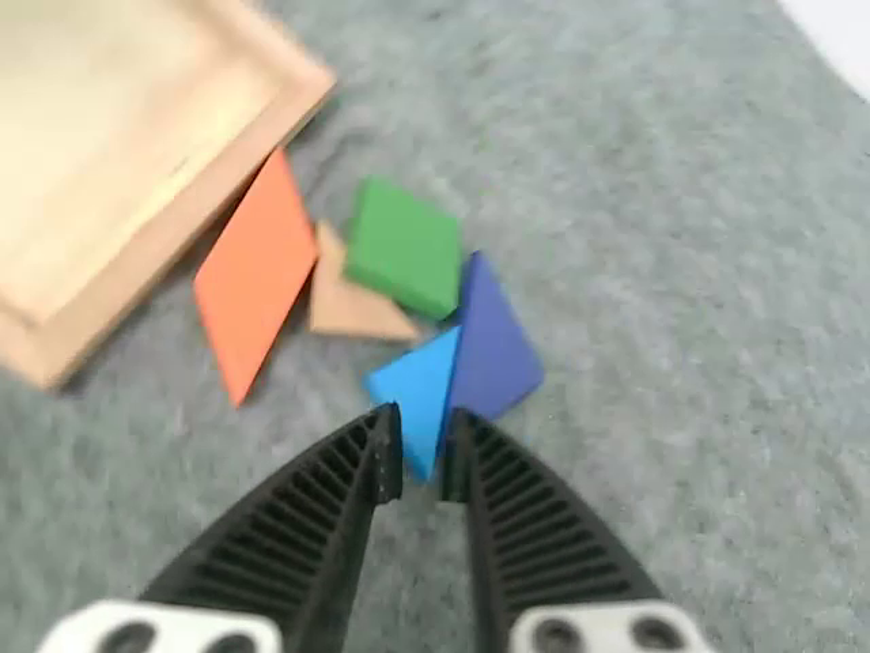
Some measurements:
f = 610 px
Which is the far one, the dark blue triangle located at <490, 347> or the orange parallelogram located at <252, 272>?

dark blue triangle

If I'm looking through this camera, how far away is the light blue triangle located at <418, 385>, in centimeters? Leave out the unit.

17.8

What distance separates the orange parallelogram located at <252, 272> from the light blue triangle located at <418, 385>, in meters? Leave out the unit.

0.056

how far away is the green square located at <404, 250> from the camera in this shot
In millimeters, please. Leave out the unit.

183

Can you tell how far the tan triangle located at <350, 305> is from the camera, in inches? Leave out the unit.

7.0

